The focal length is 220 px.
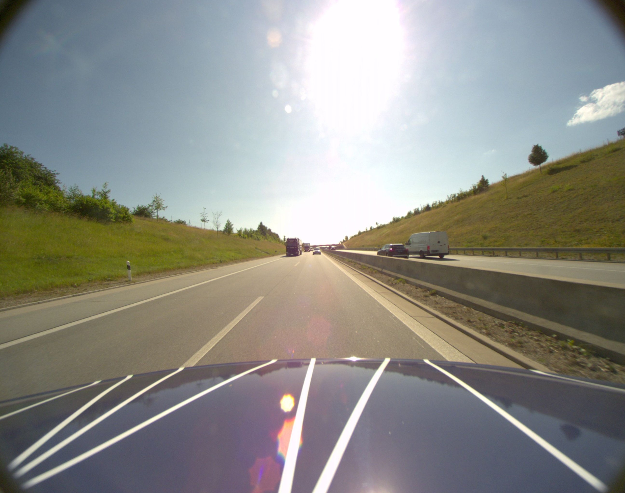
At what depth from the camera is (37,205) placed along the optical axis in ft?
50.6

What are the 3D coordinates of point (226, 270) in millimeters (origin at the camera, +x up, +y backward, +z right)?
(-1771, -18201, -7268)

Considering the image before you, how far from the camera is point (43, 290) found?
8.91 m

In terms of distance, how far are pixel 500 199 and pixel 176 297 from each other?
174 ft

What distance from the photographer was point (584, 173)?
1179 inches

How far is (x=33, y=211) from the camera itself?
1494 centimetres

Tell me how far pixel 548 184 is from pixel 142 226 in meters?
56.8

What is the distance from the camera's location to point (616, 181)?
2241cm

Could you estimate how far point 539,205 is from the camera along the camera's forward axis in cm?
2770

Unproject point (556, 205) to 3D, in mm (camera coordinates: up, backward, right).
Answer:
(5012, -25160, 27788)

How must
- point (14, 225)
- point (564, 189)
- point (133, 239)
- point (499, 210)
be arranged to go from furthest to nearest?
point (499, 210) → point (564, 189) → point (133, 239) → point (14, 225)

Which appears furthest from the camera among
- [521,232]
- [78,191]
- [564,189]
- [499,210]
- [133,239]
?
[499,210]

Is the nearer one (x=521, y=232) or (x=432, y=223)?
(x=521, y=232)

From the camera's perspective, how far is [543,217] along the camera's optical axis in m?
24.0

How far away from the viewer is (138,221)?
83.7 feet

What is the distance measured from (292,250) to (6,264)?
35432 millimetres

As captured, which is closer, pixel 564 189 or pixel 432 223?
pixel 564 189

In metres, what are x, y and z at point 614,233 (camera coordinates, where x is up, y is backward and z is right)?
(1.09, -15.40, 21.07)

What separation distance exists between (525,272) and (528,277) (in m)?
1.57

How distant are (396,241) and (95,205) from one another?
182 feet

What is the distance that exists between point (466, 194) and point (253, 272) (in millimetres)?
72042

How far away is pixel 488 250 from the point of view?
69.7 feet

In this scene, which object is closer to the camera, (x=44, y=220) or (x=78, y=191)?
(x=44, y=220)
